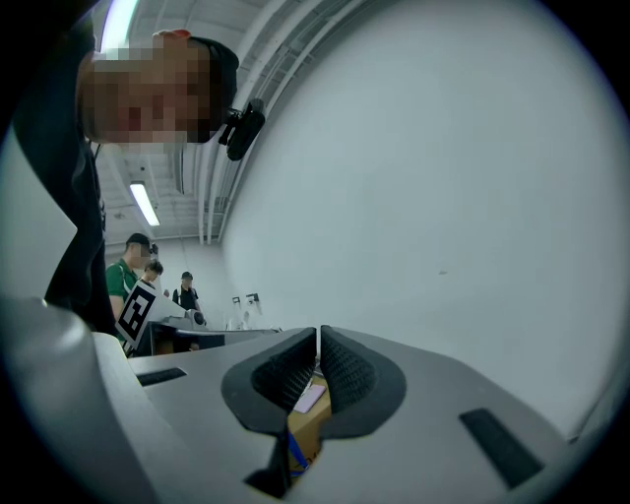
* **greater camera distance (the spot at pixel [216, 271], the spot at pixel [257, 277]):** The spot at pixel [216, 271]
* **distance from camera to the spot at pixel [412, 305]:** 0.46 metres
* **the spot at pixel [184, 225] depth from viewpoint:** 2.97 metres
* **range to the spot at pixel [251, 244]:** 1.67 metres
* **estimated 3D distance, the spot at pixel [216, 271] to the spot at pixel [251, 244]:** 2.53 metres
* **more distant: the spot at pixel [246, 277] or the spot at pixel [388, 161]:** The spot at pixel [246, 277]
